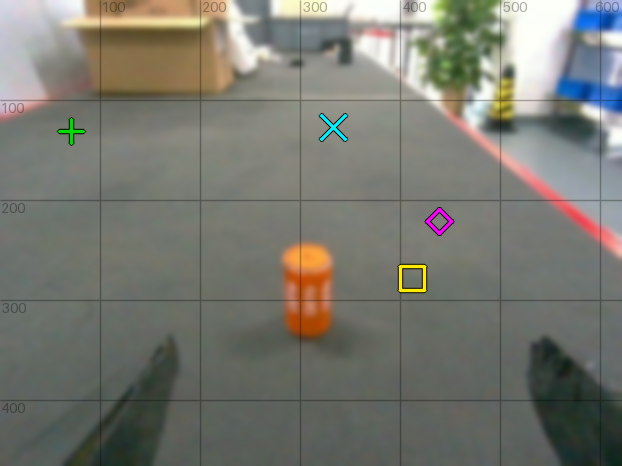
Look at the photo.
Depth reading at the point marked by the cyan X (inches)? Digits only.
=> 42.9
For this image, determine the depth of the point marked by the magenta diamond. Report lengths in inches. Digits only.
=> 24.5
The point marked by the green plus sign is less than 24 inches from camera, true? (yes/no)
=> No.
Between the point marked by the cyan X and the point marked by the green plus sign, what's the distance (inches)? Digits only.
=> 26.2
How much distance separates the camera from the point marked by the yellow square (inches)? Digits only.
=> 19.3
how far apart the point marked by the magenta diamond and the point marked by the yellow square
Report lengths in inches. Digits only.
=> 6.6
